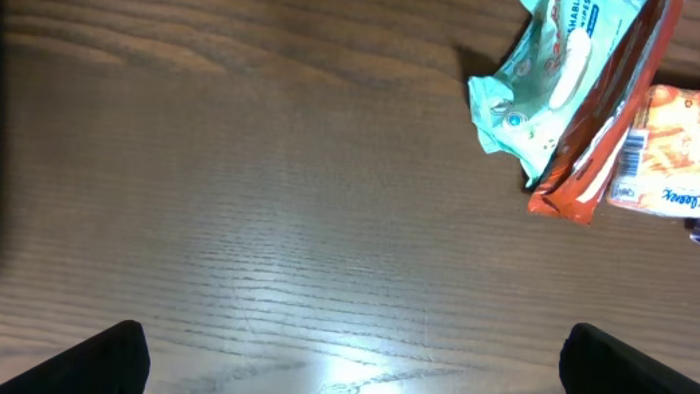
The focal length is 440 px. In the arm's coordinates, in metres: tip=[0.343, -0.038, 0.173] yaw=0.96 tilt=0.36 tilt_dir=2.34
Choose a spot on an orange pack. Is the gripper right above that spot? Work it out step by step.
Orange pack: pixel (675, 145)
Going straight down, the gripper lands at: (329, 216)
Gap right in the picture ≈ 0.199 m
Gap up in the picture ≈ 0.048 m
Picture right, in the arm's axes = (cos(yaw), sin(yaw)) = (cos(0.96), sin(0.96)) = (0.574, 0.819)
Picture up, in the arm's axes = (-sin(yaw), cos(yaw)) = (-0.819, 0.574)
Move = gap right * picture right + gap up * picture up = 0.199 * (0.574, 0.819) + 0.048 * (-0.819, 0.574) = (0.075, 0.191) m
New position = tip + move = (0.343, -0.038) + (0.075, 0.191) = (0.418, 0.153) m
Length of the move = sqrt(0.075^2 + 0.191^2) = 0.205 m
Lined up (within 0.02 m)? 0.205 >= 0.02, so no
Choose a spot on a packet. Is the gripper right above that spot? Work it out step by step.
Packet: pixel (582, 3)
Going straight down, the gripper lands at: (329, 216)
Gap right in the picture ≈ 0.130 m
Gap up in the picture ≈ 0.121 m
Picture right, in the arm's axes = (cos(yaw), sin(yaw)) = (cos(0.96), sin(0.96)) = (0.574, 0.819)
Picture up, in the arm's axes = (-sin(yaw), cos(yaw)) = (-0.819, 0.574)
Move = gap right * picture right + gap up * picture up = 0.130 * (0.574, 0.819) + 0.121 * (-0.819, 0.574) = (-0.024, 0.176) m
New position = tip + move = (0.343, -0.038) + (-0.024, 0.176) = (0.319, 0.138) m
Length of the move = sqrt((-0.024)^2 + 0.176^2) = 0.178 m
Lined up (within 0.02 m)? 0.178 >= 0.02, so no
